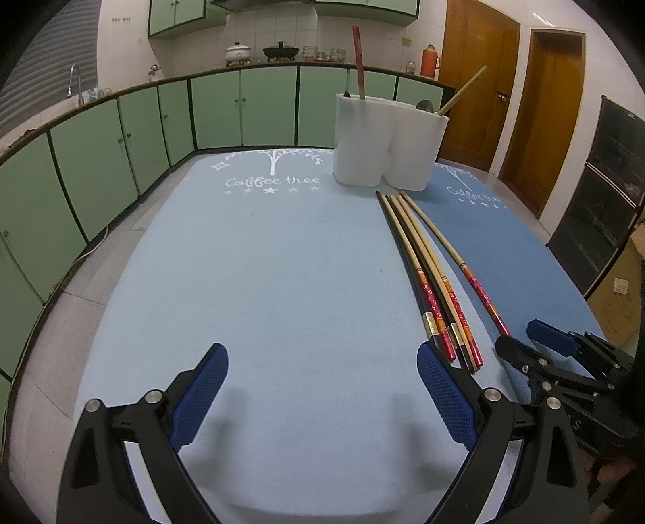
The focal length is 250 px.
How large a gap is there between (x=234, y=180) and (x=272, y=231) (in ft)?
0.464

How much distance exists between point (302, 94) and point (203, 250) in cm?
186.1

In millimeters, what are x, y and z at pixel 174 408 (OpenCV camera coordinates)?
(-48, 44, 61)

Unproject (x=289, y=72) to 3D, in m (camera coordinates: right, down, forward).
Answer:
(-0.248, -1.497, 1.373)

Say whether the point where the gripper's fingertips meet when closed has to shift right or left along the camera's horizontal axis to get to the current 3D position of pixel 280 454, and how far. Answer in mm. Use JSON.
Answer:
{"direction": "left", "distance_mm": 23}

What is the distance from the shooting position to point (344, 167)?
0.307 m

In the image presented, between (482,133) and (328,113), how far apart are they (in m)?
1.744

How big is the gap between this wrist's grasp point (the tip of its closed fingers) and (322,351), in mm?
29

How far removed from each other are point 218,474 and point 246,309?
116mm

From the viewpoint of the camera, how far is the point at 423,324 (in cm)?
17.3

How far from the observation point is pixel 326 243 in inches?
9.10

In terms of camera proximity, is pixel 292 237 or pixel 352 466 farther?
pixel 292 237

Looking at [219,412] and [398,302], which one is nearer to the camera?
[219,412]

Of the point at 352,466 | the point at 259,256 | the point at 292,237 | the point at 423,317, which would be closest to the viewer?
the point at 352,466

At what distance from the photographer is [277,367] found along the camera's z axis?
0.473ft

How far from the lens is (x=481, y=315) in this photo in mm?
180

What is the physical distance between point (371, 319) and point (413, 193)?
0.233 m

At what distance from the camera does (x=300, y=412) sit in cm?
12.5

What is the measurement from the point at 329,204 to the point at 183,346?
21.4 centimetres

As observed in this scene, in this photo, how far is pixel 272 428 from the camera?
0.117m

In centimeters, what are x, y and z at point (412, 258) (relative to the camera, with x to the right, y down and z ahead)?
(8.4, -1.5, 21.9)

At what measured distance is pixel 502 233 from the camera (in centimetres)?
28.2

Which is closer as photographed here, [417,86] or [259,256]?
[259,256]

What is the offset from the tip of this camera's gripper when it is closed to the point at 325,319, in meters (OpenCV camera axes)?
(0.002, -0.003, 0.042)

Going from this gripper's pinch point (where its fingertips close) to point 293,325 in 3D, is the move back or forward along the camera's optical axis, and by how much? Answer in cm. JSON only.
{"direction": "forward", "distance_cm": 3.6}

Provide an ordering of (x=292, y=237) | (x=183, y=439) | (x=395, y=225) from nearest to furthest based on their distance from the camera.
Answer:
(x=183, y=439)
(x=292, y=237)
(x=395, y=225)

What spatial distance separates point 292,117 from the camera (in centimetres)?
165.3
